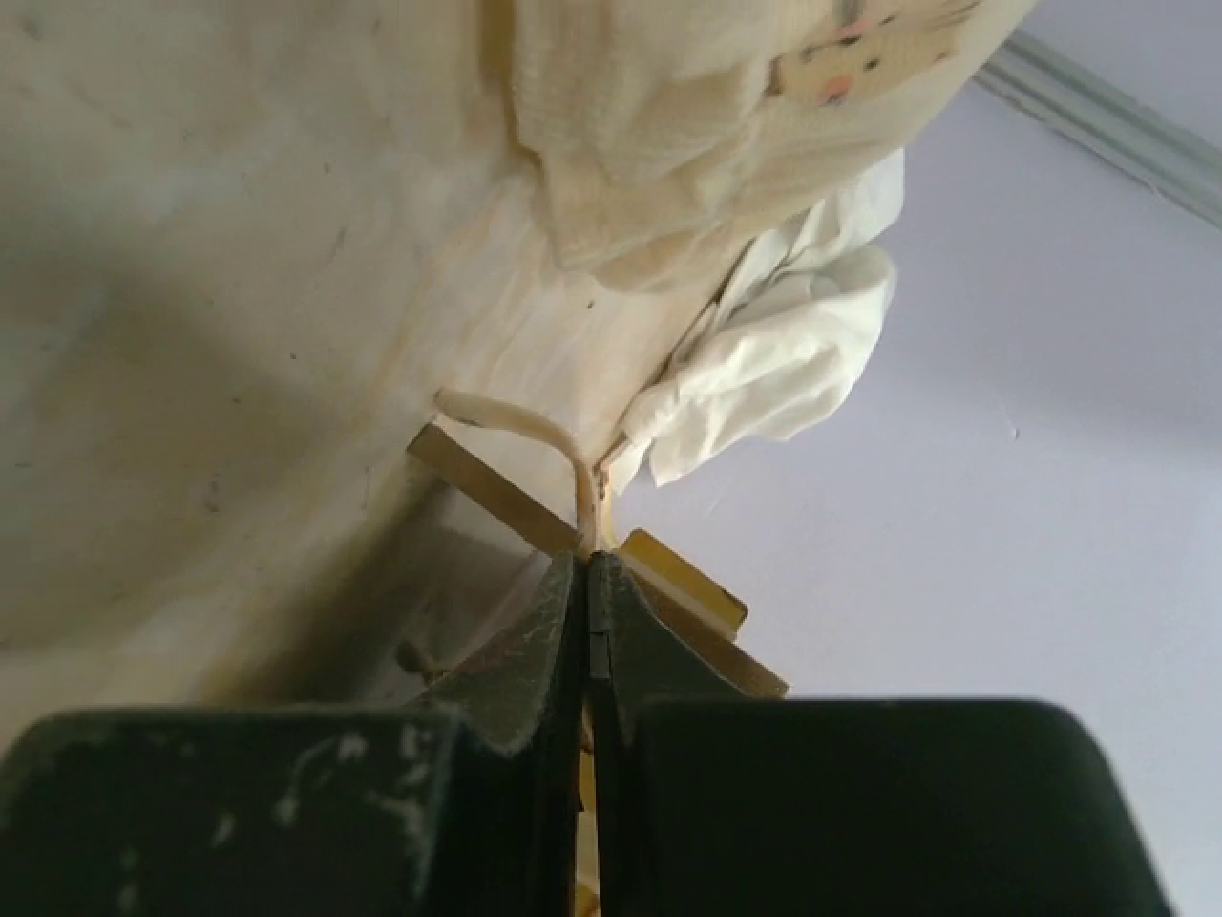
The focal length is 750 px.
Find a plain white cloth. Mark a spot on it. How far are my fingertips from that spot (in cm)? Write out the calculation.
Where the fingertips would meet: at (592, 566), depth ≈ 14.9 cm
Plain white cloth: at (774, 354), depth ≈ 49.1 cm
Forward = object depth − fingertip depth = 49.1 − 14.9 = 34.2 cm
Right of the fingertips ≈ 11.1 cm
Down from the fingertips ≈ -9.3 cm
Distance = √(forward² + right² + down²) = √(34.2² + 11.1² + (-9.3)²) = 37.1 cm
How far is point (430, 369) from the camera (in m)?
0.166
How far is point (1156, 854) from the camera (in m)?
0.546
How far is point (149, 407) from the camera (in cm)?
9.5
